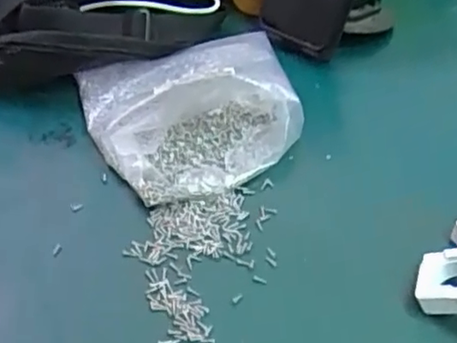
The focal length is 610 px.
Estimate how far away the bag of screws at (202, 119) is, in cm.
46.8
